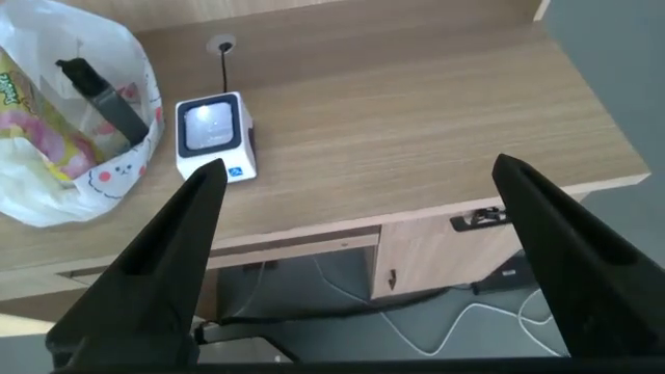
Prompt: Please tell me the depth of the point at (79,77) as seen from the camera.
Response: 0.452 metres

